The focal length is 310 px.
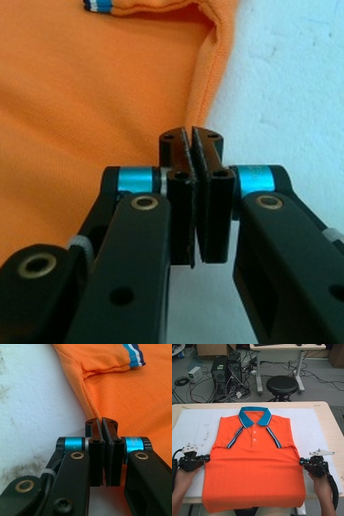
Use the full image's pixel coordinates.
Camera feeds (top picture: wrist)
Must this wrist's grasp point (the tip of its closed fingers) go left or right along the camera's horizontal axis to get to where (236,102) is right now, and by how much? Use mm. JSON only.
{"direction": "right", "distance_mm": 24}

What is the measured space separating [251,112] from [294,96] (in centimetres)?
2.1

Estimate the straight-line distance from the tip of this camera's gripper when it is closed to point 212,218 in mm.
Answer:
26

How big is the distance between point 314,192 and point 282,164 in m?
0.016

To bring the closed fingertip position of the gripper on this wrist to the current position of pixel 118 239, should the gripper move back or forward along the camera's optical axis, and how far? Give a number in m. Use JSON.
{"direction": "back", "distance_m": 0.048}

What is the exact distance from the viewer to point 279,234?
66 mm

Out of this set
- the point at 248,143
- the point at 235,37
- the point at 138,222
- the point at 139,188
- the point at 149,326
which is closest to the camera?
the point at 149,326

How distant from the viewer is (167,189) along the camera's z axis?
89 mm

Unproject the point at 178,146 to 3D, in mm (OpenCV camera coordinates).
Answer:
(2, -8, 104)

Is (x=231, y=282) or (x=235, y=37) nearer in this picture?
(x=231, y=282)

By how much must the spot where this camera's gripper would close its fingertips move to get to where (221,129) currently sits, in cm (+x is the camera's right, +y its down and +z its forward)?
(1.6, -2.5, 2.2)

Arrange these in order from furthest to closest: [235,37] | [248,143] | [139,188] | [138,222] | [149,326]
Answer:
1. [235,37]
2. [248,143]
3. [139,188]
4. [138,222]
5. [149,326]

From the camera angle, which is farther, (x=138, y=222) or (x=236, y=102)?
(x=236, y=102)

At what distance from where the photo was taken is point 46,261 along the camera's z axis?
6.2cm

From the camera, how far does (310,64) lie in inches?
5.82

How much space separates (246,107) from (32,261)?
11.0cm

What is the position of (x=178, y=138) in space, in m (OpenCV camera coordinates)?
(0.002, -0.012, 0.108)

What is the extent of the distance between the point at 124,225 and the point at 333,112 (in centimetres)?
11.0

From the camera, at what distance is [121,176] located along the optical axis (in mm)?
92

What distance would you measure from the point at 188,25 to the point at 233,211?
127 millimetres

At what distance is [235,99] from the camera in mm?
142

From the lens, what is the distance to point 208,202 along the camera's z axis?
0.087 metres

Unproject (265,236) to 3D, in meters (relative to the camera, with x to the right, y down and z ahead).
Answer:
(0.020, 0.014, 0.066)

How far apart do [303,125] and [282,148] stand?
0.015m

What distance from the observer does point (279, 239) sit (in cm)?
6.4

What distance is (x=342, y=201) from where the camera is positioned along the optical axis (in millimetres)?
117

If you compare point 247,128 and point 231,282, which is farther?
point 247,128
